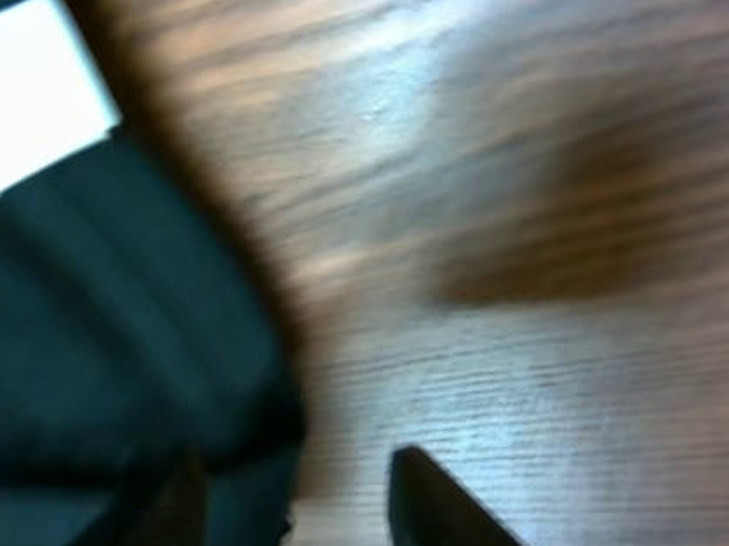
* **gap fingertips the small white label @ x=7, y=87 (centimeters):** 10.9
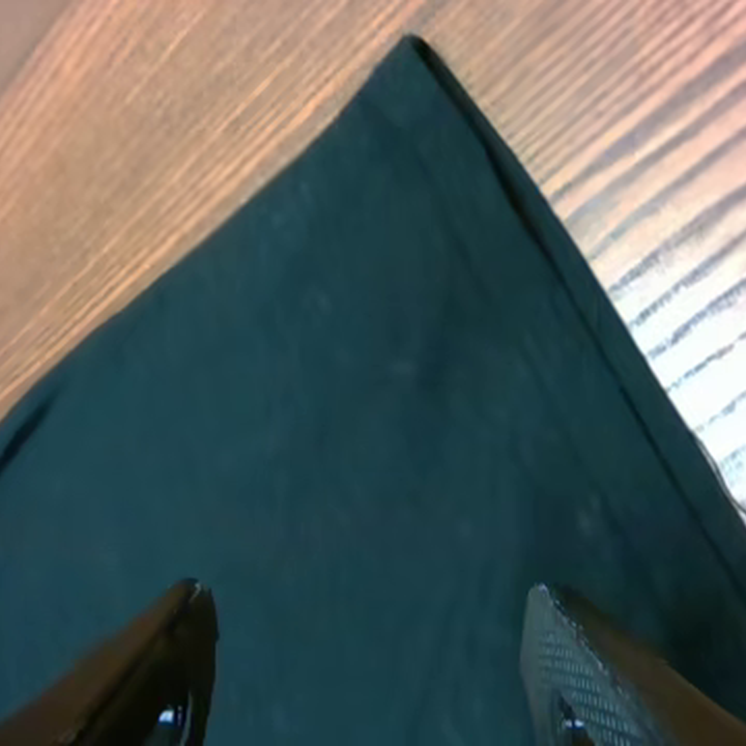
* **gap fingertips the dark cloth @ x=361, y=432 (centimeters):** 11.7
